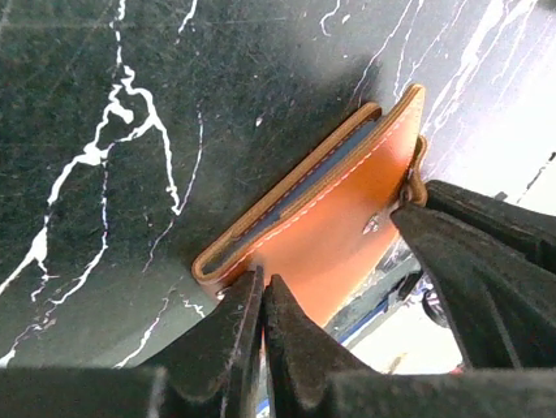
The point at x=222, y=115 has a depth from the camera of 10.1 cm.
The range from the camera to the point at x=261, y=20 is 9.2 cm.
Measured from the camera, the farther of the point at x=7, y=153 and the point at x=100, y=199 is the point at x=100, y=199.
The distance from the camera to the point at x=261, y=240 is 13.2 cm.
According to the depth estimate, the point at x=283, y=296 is 12.1 cm from the camera.
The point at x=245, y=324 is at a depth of 10.3 cm.
